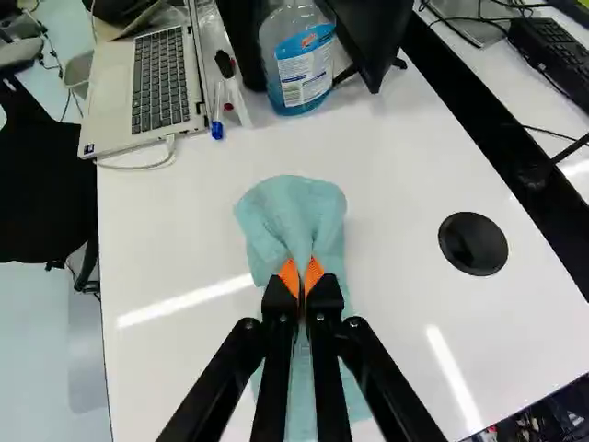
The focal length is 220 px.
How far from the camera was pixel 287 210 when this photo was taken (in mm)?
204

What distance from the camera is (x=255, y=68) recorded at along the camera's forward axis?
0.37 metres

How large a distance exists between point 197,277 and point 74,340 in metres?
1.29

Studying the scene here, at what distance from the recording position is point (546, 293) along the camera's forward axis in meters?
0.27

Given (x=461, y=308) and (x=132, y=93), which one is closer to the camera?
(x=461, y=308)

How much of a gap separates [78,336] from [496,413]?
1.55 meters

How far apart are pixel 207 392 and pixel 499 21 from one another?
75.0 cm

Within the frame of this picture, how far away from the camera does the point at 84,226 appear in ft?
2.02

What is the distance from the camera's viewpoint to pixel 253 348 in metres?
0.12

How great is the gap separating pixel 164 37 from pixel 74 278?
4.287ft

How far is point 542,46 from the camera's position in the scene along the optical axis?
0.37 metres

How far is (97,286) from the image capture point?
1061 mm

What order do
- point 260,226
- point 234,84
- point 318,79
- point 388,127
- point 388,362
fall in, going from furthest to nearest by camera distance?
1. point 388,127
2. point 318,79
3. point 234,84
4. point 260,226
5. point 388,362

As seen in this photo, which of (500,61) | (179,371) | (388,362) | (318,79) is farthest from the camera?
(500,61)

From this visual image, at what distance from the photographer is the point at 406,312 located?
0.890 feet

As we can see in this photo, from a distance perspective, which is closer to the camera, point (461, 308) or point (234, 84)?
point (461, 308)

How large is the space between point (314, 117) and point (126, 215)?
0.34 meters

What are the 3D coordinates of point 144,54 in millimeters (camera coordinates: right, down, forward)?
(-325, -359, 440)

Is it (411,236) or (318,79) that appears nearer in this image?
(411,236)

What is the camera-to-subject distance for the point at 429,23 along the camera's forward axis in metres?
0.44

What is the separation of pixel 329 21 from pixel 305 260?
12.65 inches

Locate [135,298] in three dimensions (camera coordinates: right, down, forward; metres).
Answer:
(-0.225, 0.093, 0.293)

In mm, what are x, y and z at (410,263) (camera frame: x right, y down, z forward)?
(143, 45, 292)
